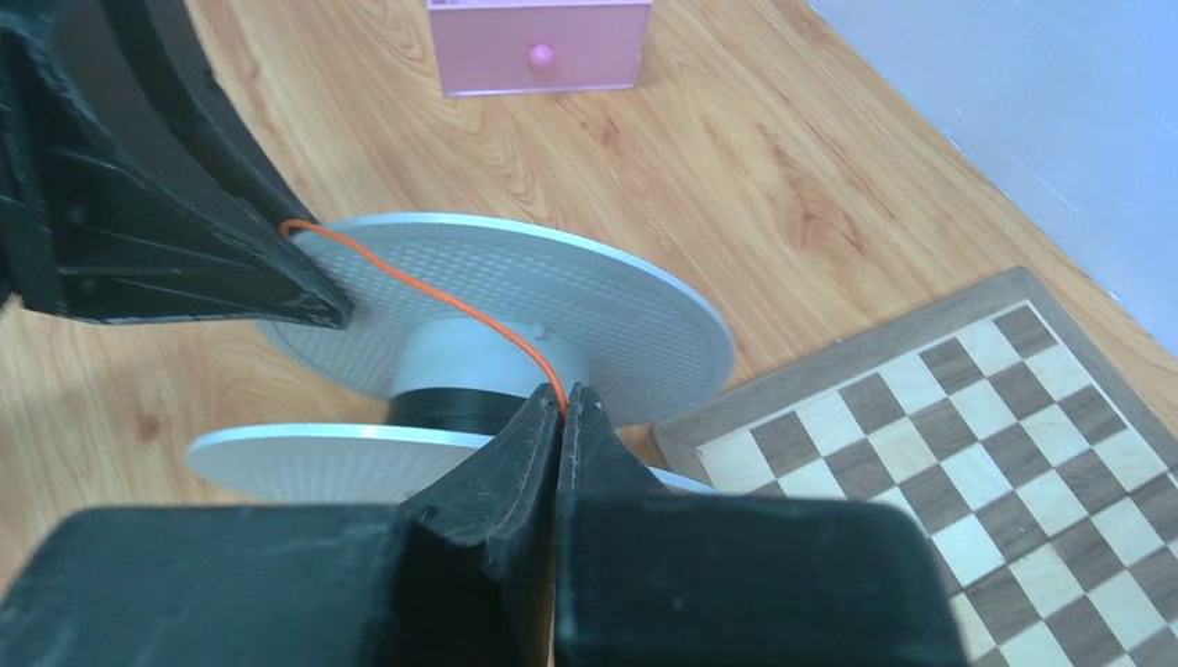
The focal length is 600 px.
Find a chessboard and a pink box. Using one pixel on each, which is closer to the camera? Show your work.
Chessboard: pixel (963, 416), depth ≈ 34.7 cm
Pink box: pixel (513, 45), depth ≈ 41.7 cm
Compare the depths: 34.7 < 41.7
Closer to the camera: chessboard
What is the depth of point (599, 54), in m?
0.434
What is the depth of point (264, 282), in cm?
18.4
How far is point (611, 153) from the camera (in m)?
0.439
